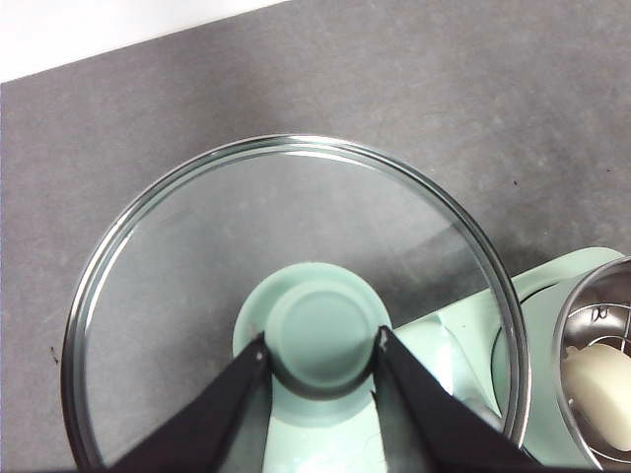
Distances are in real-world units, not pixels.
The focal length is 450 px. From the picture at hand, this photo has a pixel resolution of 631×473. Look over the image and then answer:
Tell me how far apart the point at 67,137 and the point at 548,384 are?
0.460 m

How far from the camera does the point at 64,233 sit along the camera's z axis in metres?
0.411

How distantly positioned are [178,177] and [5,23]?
42.9 cm

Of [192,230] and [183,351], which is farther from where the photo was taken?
[192,230]

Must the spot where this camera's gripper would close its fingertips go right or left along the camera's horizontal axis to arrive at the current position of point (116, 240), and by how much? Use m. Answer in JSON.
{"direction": "left", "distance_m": 0.073}

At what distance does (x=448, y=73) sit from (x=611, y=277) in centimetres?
28.9

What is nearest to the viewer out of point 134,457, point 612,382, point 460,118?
point 134,457

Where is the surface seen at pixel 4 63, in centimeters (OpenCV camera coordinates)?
(-31.8, -17.3, 44.6)

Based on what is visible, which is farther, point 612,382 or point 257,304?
point 612,382

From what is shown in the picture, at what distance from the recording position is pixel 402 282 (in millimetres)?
421

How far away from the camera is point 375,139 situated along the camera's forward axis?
46.4cm

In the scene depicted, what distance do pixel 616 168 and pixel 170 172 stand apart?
0.480m

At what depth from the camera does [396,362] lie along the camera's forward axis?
3.86 inches

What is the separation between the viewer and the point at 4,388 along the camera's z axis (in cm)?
36.9

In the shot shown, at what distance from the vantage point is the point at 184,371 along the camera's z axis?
0.384 m

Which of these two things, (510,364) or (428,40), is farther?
(428,40)

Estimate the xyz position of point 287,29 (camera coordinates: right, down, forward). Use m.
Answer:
(-0.039, -0.230, 0.497)

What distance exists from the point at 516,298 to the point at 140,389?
1.072 feet

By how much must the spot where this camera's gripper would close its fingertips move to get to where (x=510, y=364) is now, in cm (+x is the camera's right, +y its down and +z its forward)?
(6.5, 1.5, 3.5)

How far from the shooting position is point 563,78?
0.501m

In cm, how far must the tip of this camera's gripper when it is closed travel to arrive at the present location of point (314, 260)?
29.6

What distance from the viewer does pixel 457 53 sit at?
503 millimetres

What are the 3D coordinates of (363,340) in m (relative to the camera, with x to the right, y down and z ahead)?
(0.010, 0.026, 0.111)

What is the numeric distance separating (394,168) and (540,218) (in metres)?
0.331

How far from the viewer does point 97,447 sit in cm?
14.6

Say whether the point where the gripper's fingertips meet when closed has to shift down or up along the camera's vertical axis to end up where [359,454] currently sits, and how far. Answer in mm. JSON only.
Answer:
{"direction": "down", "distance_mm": 59}

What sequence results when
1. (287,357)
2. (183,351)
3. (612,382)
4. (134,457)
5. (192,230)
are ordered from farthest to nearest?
(192,230) > (183,351) > (612,382) > (287,357) > (134,457)
